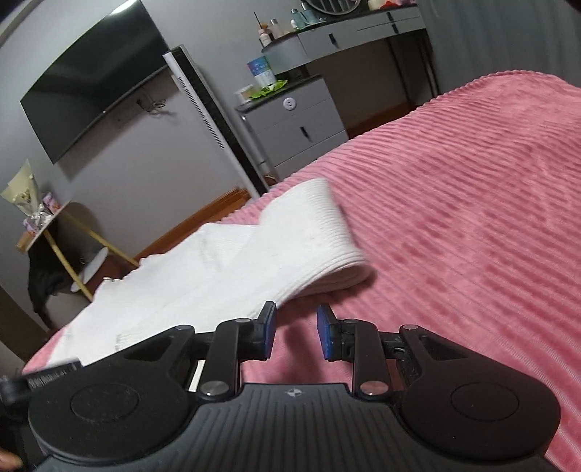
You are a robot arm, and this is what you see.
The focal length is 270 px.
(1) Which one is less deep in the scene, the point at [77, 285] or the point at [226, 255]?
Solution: point at [226, 255]
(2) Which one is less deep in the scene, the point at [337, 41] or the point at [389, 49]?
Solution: point at [337, 41]
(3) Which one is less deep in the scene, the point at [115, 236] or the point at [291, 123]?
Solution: point at [291, 123]
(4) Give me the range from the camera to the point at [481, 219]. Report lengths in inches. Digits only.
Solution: 6.7
